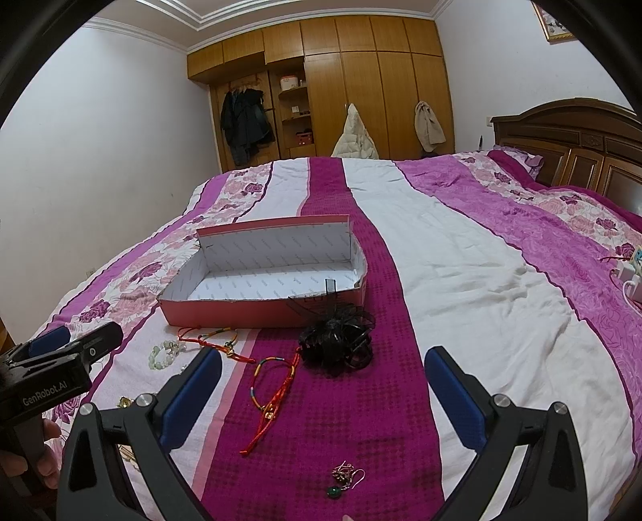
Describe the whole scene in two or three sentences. A bedroom is seen through a wide-angle camera, with a large bed covered in a purple, white and floral striped spread. An open, empty box and several pieces of jewelry lie on the bed, with black gripper jaws reaching in from the bottom. Behind the bed are wooden cupboards with clothes hanging from them.
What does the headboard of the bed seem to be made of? It seems to be made of dark brown wood.
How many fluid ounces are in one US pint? 16 fluid ounces
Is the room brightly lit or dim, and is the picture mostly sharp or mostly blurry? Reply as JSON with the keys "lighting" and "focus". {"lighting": "bright", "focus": "mostly sharp"}
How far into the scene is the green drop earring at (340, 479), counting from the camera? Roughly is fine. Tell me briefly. It's 5 inches away.
